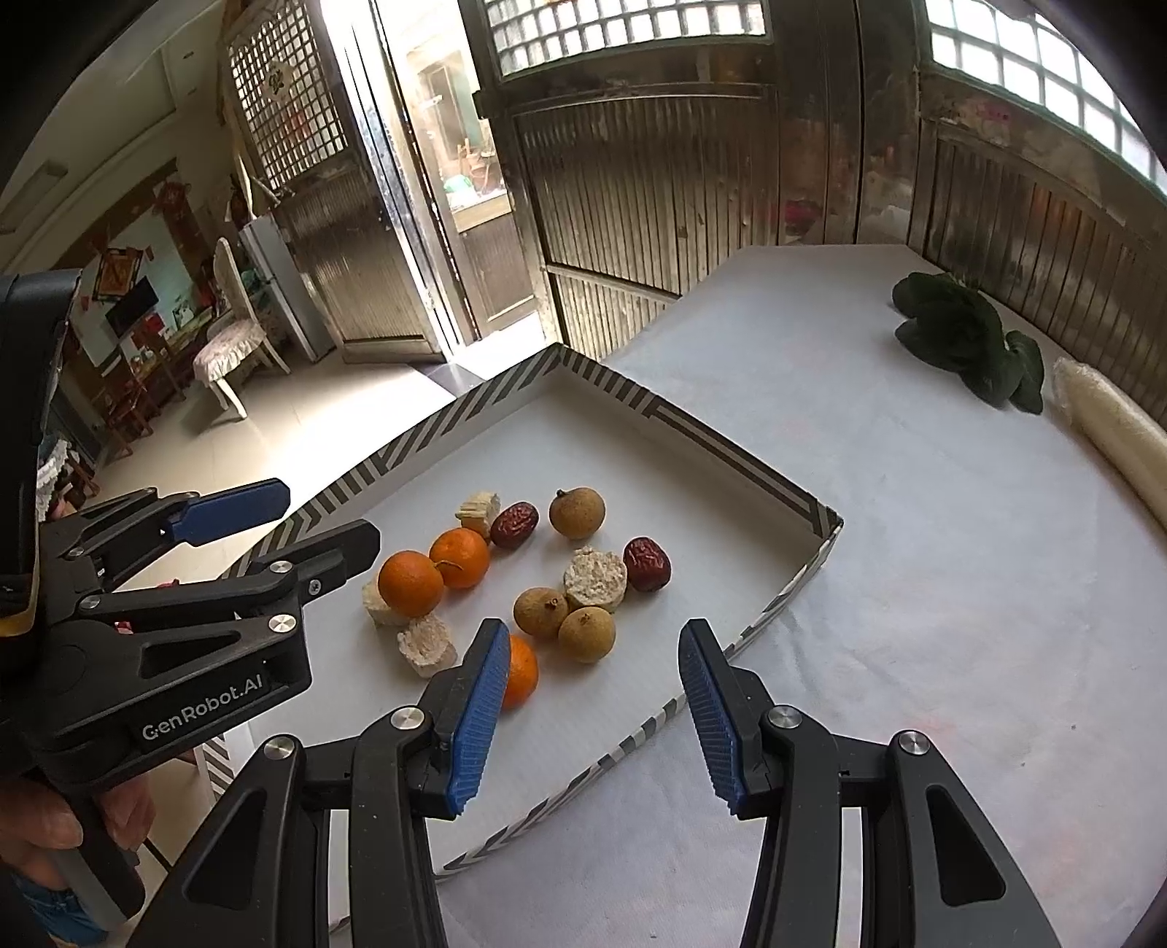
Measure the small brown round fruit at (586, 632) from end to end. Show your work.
Actual size: about 2.4 cm
Edge pixels: (586, 607), (586, 663)
Size in pixels = 663 - 607 = 56 px
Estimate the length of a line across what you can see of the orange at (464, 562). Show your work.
Actual size: about 3.1 cm
Edge pixels: (446, 531), (477, 583)
Size in pixels = sqrt((477 - 446)^2 + (583 - 531)^2) = 61 px
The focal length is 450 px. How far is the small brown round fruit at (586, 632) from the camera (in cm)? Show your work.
Distance = focal length * actual size / size in pixels = 450 * 2.4 / 56 = 19.3 cm
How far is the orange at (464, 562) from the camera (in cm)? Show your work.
Distance = focal length * actual size / size in pixels = 450 * 3.1 / 61 = 22.9 cm
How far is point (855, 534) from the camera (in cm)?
21.3
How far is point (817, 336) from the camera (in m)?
0.322
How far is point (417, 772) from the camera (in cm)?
6.4
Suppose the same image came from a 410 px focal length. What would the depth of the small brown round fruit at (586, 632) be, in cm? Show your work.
Distance = focal length * actual size / size in pixels = 410 * 2.4 / 56 = 17.6 cm
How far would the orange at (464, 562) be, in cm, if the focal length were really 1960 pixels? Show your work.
Distance = focal length * actual size / size in pixels = 1960 * 3.1 / 61 = 99.6 cm
